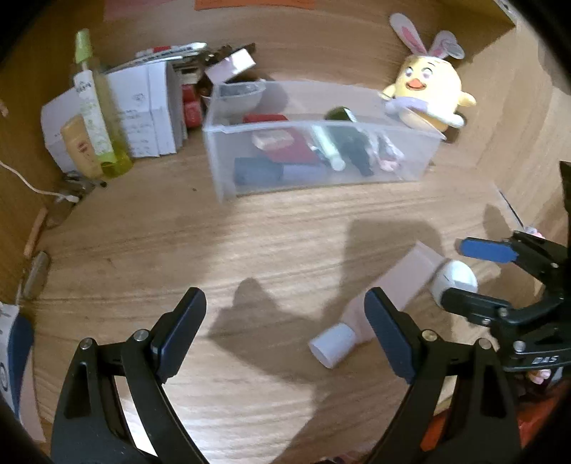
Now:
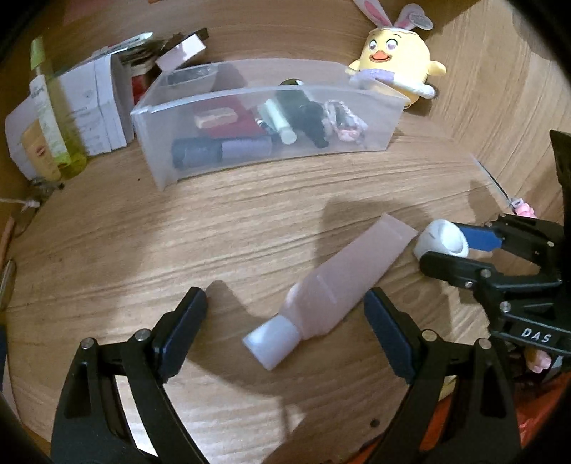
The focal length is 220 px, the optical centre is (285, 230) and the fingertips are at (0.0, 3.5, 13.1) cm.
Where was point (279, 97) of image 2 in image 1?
[331, 127]
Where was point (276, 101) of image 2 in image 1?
[328, 130]
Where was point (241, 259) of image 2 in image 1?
[303, 275]
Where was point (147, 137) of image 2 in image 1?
[215, 153]
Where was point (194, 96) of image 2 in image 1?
[261, 123]
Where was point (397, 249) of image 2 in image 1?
[427, 272]
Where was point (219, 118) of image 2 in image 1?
[278, 141]
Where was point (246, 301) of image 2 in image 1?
[308, 310]
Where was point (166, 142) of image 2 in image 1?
[229, 160]
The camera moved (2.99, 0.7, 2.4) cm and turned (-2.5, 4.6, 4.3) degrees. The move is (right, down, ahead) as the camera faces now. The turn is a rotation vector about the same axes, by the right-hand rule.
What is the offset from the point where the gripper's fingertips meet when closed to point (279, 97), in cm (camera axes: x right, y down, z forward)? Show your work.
In image 1: (331, 127)
Lens distortion: too large to triangulate
Depth by eye ≈ 14.4 cm
Right of the camera ≈ -0.4 cm
Down from the camera ≈ -10.0 cm
From the fingertips = (right, down, depth) - fingertips = (-0.4, -10.0, 14.4) - (0.0, 3.5, 13.1) = (-0.4, -13.5, 1.3) cm
Between the fingers? no
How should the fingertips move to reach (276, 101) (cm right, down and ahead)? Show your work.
In image 1: (328, 130)
Lens distortion: too large to triangulate
Depth by eye ≈ 14.7 cm
Right of the camera ≈ -0.7 cm
Down from the camera ≈ -9.9 cm
From the fingertips = (right, down, depth) - fingertips = (-0.7, -9.9, 14.7) - (0.0, 3.5, 13.1) = (-0.7, -13.4, 1.6) cm
Between the fingers? no
